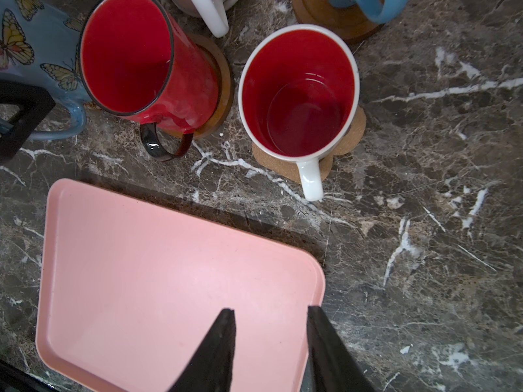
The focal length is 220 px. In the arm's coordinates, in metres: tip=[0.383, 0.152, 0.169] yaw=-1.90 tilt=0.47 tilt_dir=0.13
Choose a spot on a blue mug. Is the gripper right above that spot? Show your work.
Blue mug: at (22, 51)
Spot straight below the gripper: (300, 234)
Gap right in the picture ≈ -0.233 m
Gap up in the picture ≈ 0.163 m
Picture right, in the arm's axes = (cos(yaw), sin(yaw)) = (cos(-1.90), sin(-1.90)) = (-0.323, -0.946)
Picture up, in the arm's axes = (-sin(yaw), cos(yaw)) = (0.946, -0.323)
Move = gap right × picture right + gap up × picture up = -0.233 × (-0.323, -0.946) + 0.163 × (0.946, -0.323) = (0.229, 0.168) m
Goal = tip + move = (0.383, 0.152) + (0.229, 0.168) = (0.612, 0.320) m
Distance to move = √(0.229² + 0.168²) = 0.284 m
Lined up (within 0.02 m)? 0.284 ≥ 0.02, so no
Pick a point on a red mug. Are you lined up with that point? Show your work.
Red mug: at (148, 67)
Spot straight below the gripper: (300, 234)
Gap right in the picture ≈ -0.160 m
Gap up in the picture ≈ 0.172 m
Picture right, in the arm's axes = (cos(yaw), sin(yaw)) = (cos(-1.90), sin(-1.90)) = (-0.323, -0.946)
Picture up, in the arm's axes = (-sin(yaw), cos(yaw)) = (0.946, -0.323)
Move = gap right × picture right + gap up × picture up = -0.160 × (-0.323, -0.946) + 0.172 × (0.946, -0.323) = (0.214, 0.096) m
Goal = tip + move = (0.383, 0.152) + (0.214, 0.096) = (0.597, 0.248) m
Distance to move = √(0.214² + 0.096²) = 0.235 m
Lined up (within 0.02 m)? 0.235 ≥ 0.02, so no
